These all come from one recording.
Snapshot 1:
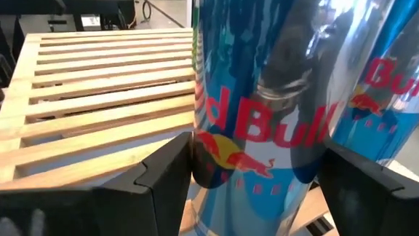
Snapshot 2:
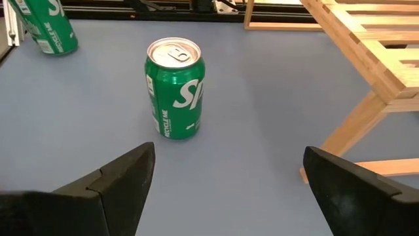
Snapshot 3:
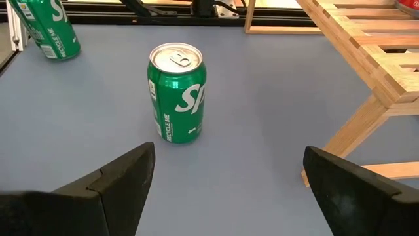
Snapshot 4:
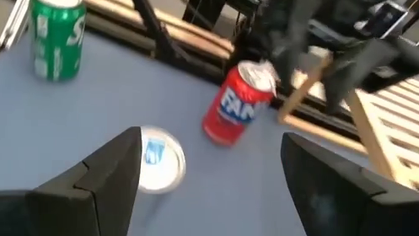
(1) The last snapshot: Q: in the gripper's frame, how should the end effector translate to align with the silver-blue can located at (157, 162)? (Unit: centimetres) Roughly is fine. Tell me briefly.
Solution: Adjust 3 cm to the left and 6 cm down.
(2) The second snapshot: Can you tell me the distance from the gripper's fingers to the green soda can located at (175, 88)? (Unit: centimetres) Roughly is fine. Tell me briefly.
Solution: 13 cm, roughly.
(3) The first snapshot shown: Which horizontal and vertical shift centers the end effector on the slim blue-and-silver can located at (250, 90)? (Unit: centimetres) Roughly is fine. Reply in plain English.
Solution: 1 cm to the left and 4 cm up in the end effector's frame.
